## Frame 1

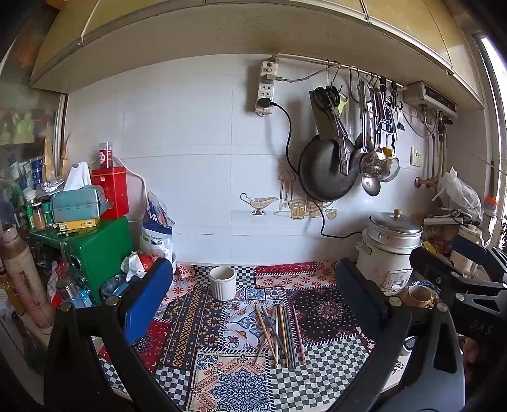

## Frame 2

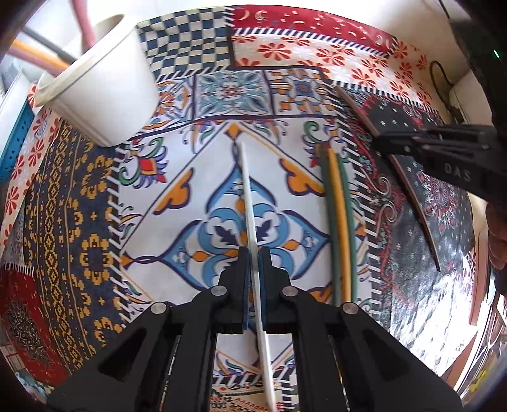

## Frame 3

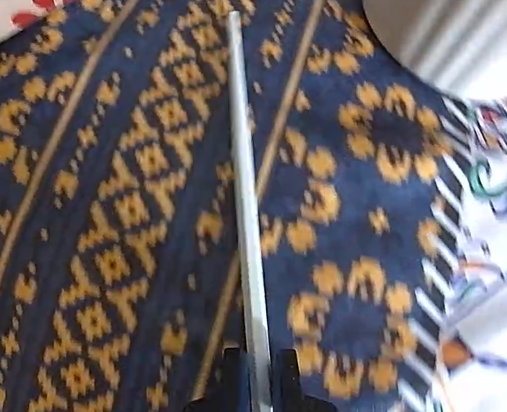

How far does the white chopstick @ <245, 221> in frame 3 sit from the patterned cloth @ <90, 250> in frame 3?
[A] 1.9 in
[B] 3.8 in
A

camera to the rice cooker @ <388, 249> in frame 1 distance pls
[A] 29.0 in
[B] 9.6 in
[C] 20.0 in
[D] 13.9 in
C

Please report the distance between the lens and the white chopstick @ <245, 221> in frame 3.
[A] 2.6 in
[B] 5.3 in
B

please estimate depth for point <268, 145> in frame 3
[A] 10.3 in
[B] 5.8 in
B

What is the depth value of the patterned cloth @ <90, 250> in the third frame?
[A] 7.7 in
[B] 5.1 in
B

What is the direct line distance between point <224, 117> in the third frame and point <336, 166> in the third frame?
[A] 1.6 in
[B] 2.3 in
A

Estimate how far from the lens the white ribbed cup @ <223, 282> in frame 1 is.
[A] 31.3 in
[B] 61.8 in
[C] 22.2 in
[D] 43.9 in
C

